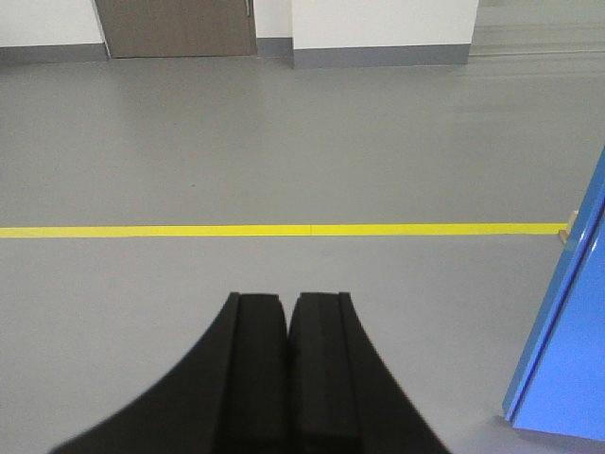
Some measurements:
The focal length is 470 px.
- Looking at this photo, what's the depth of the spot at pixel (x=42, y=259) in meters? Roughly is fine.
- 1.5 m
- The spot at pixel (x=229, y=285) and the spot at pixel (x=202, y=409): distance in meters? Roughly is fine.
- 1.3 m
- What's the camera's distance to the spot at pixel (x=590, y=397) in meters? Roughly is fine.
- 0.9 m
